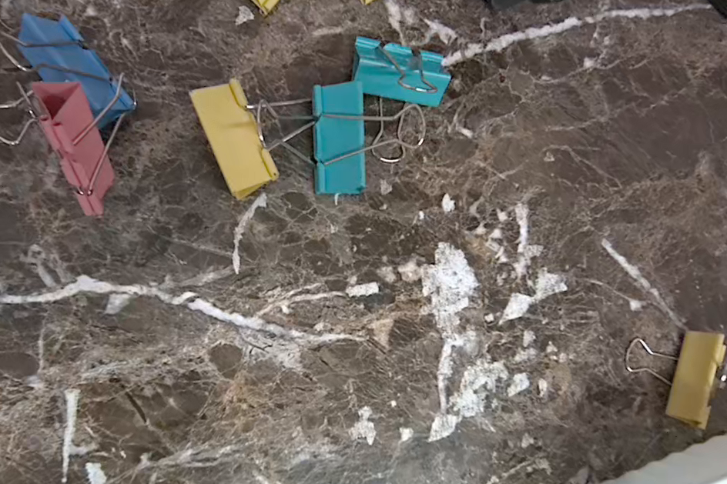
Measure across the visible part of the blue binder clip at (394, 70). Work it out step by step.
Actual span ≈ 5.3 cm
Edges: (355, 63), (449, 82)
Span in pixels = √((449 - 355)² + (82 - 63)²) = 96 px
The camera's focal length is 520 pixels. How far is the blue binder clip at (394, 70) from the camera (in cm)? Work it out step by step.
Distance from the camera = focal length × actual span / span in pixels = 520 × 5.3 / 96 = 28.7 cm
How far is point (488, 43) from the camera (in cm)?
30.4
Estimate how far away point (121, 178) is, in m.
0.261
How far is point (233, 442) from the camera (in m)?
0.265
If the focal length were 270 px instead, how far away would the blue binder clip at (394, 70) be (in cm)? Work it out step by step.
Distance from the camera = focal length × actual span / span in pixels = 270 × 5.3 / 96 = 14.9 cm
